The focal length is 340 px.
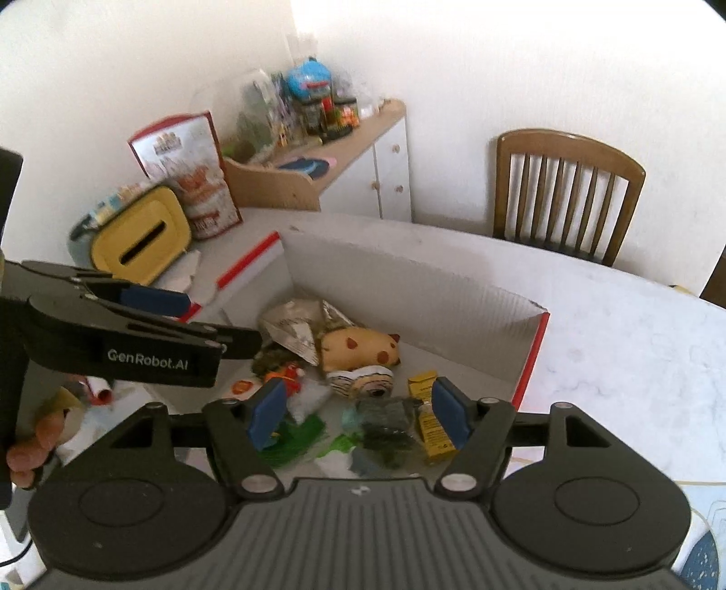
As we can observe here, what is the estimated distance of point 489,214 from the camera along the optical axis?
3.584ft

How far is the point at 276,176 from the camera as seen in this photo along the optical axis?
22.20 inches

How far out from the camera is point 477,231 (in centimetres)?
116.1

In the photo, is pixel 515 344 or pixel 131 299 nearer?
pixel 131 299

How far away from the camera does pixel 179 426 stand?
78 millimetres

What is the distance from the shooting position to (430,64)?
803 millimetres

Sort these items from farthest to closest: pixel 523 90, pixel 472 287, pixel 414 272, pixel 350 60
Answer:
pixel 350 60 > pixel 523 90 > pixel 414 272 > pixel 472 287

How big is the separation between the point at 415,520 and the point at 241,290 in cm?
30.1

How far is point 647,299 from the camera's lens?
0.341 metres

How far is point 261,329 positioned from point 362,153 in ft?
1.722

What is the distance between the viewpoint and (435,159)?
1.030 meters

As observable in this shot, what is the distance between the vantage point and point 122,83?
1.432ft

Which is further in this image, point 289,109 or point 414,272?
point 289,109

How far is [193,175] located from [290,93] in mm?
570

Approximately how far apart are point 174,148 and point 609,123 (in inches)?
42.94

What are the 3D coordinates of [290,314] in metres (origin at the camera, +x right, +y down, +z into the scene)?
(-0.070, 0.009, 0.336)

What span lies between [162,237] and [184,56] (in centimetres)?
47.0

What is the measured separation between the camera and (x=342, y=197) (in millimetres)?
670

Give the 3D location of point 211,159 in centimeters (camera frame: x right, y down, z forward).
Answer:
(-23.8, -23.2, 47.3)

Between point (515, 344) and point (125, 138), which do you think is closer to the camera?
point (515, 344)

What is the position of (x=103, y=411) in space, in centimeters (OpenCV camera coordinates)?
(-32.7, 13.6, 32.6)

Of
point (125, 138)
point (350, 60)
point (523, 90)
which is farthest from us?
point (350, 60)

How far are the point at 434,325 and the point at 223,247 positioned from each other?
39.0cm
